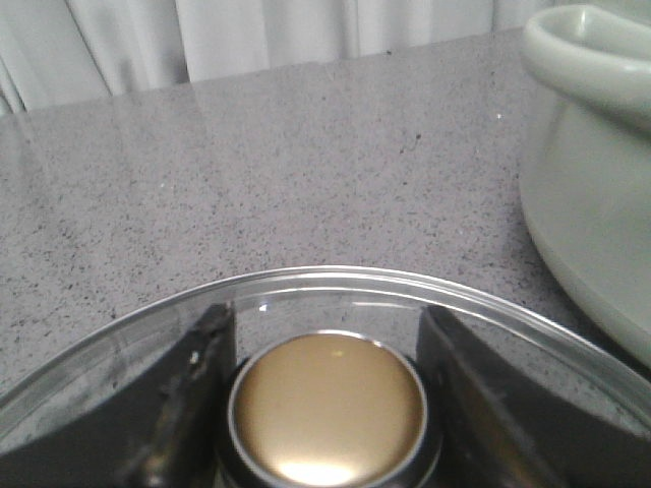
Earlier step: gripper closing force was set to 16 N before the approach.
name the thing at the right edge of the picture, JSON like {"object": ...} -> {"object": "pale green rounded container"}
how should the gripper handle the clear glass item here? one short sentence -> Grip it gently by its knob and keep it level so the glass doesn't knock against anything.
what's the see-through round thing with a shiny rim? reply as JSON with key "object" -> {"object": "glass lid"}
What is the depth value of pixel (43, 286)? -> The picture puts pixel (43, 286) at a depth of 10 in.
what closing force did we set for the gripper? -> 16 N
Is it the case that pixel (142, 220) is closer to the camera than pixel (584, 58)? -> nope
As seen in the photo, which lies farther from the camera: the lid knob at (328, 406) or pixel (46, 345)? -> Looking at the lid knob at (328, 406) and pixel (46, 345), the one further back is pixel (46, 345).
